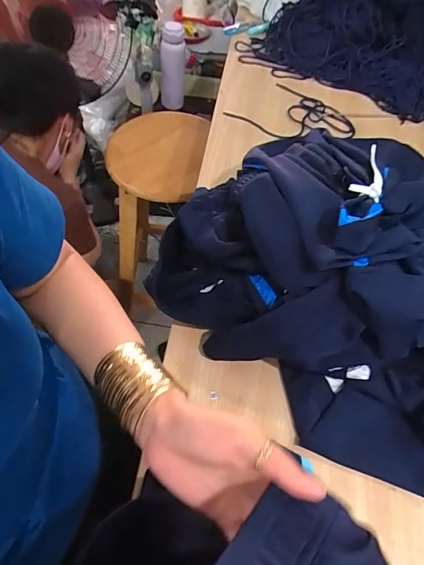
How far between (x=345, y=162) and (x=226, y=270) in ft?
0.700

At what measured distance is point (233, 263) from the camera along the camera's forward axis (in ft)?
1.538

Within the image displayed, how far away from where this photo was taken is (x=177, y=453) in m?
0.249

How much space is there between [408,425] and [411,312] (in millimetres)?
155

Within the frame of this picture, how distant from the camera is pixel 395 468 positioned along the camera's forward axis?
42.8 centimetres

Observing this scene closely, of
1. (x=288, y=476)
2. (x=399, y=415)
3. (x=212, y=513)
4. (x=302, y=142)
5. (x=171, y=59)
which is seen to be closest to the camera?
(x=288, y=476)

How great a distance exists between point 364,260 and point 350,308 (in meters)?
0.055

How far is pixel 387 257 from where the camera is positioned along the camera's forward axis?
433 mm

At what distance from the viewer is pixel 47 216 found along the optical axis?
0.325 m

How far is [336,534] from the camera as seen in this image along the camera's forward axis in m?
0.210

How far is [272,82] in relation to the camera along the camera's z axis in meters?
0.859

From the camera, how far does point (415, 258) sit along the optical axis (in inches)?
17.85

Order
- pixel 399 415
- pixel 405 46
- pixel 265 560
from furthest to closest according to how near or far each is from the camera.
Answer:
pixel 405 46, pixel 399 415, pixel 265 560

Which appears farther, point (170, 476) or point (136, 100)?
point (136, 100)

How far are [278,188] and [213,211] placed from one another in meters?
0.091

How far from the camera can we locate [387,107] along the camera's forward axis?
2.638 ft

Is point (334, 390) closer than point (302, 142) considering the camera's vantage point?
Yes

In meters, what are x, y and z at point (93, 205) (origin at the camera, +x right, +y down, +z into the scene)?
(-0.515, -0.334, 1.631)

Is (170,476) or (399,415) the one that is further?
(399,415)

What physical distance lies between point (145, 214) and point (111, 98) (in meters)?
0.782

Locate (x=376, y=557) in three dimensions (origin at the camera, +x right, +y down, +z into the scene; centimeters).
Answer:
(9.3, 15.5, 21.1)

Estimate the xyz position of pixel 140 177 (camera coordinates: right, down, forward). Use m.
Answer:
(-0.151, -0.220, 0.789)

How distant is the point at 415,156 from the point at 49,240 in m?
0.582
